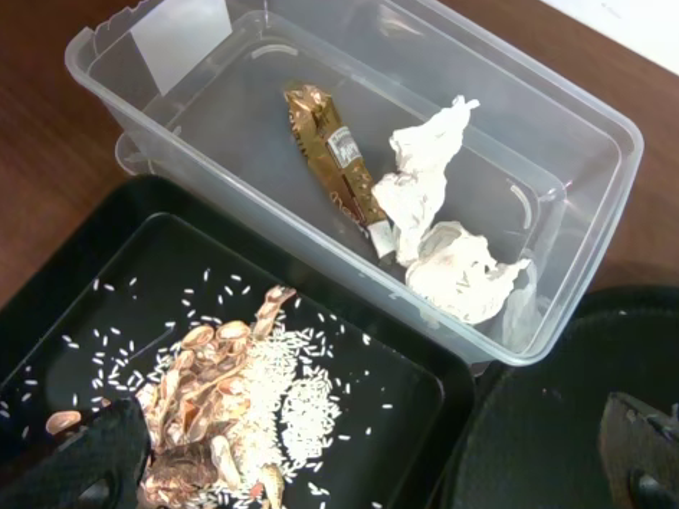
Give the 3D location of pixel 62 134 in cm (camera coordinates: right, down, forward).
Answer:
(-21.2, -9.3, 37.6)

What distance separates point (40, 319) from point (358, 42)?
31.0cm

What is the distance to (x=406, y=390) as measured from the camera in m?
0.32

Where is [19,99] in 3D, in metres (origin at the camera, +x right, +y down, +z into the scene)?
(-0.249, -0.121, 0.384)

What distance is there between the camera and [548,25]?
45.9 cm

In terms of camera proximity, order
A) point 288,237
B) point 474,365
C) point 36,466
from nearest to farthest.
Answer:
point 36,466 < point 288,237 < point 474,365

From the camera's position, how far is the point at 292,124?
1.230 feet

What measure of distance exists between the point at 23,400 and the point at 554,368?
35.5 cm

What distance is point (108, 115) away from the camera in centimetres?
38.4

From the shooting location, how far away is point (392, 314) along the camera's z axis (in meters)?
0.30

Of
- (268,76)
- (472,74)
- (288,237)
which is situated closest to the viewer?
(288,237)

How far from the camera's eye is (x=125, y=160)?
0.36 metres

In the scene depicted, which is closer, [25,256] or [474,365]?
[474,365]

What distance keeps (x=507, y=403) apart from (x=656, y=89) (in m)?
0.36

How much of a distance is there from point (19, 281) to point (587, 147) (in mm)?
405

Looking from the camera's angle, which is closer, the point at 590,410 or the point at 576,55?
the point at 590,410

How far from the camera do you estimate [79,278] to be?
1.060 ft

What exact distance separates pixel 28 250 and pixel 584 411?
0.41 meters

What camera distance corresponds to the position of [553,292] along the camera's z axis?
26.8 centimetres

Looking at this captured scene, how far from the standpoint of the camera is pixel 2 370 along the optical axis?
11.98 inches

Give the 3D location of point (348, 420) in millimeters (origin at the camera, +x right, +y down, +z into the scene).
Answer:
(7, 111, 312)

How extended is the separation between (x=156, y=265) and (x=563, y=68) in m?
0.41

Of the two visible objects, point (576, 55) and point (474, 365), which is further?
point (576, 55)
